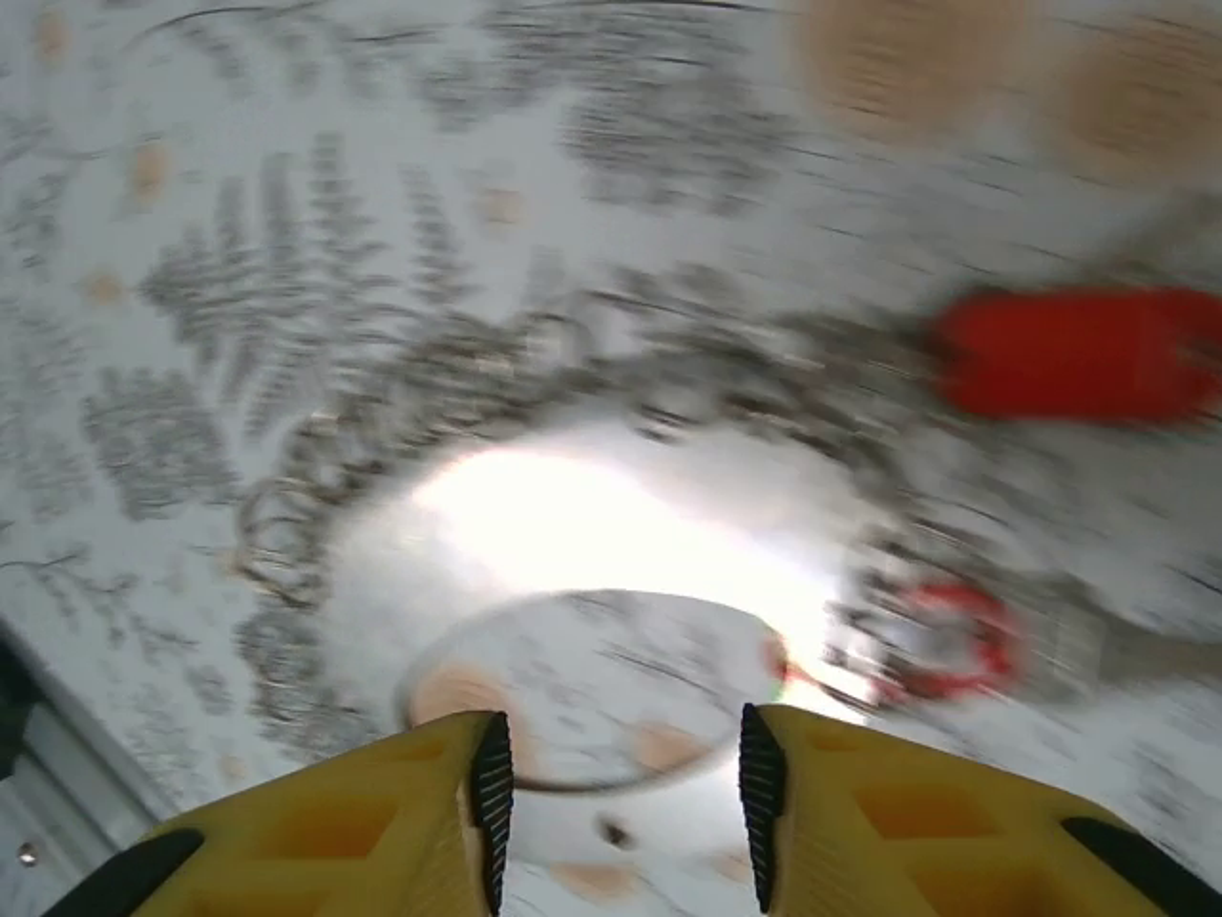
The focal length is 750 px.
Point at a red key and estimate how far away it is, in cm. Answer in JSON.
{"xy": [1066, 354], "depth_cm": 12.8}
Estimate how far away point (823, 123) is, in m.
0.144
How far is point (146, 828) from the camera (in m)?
0.274
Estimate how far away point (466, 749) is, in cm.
7.7
